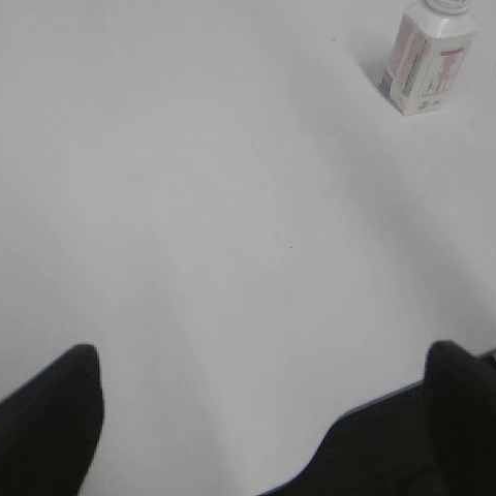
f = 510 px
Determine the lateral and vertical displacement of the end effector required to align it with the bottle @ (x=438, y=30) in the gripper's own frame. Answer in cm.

Right: 16.4 cm; up: 7.9 cm.

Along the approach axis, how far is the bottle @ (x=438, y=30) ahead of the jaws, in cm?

Approx. 40.1 cm.

